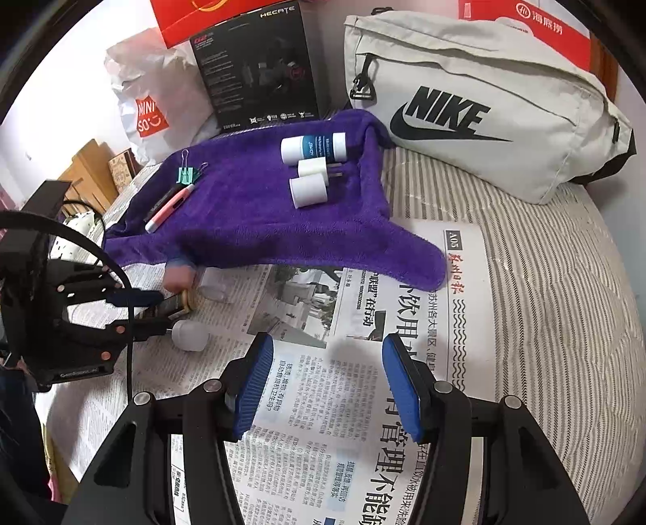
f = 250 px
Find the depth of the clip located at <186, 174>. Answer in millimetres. ~301 millimeters
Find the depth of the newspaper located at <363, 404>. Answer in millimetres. ~133 millimeters
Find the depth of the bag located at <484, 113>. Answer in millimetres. ~175 millimeters
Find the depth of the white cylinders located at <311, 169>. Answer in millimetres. ~230 millimeters
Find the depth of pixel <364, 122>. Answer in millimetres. ~257 millimeters
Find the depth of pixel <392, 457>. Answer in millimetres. ~108 millimeters
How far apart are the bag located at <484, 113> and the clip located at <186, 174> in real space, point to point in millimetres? ~388 millimeters
